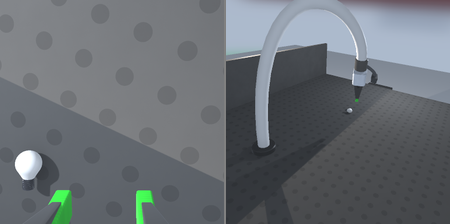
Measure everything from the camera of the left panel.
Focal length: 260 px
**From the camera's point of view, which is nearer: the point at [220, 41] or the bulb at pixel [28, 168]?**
The point at [220, 41]

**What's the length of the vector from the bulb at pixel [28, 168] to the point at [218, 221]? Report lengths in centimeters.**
18.9 centimeters

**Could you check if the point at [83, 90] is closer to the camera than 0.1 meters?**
No

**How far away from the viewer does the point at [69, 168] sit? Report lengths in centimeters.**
26.9 centimeters

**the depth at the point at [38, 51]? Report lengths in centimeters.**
25.6 centimeters

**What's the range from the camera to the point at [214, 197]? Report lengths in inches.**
9.4 inches

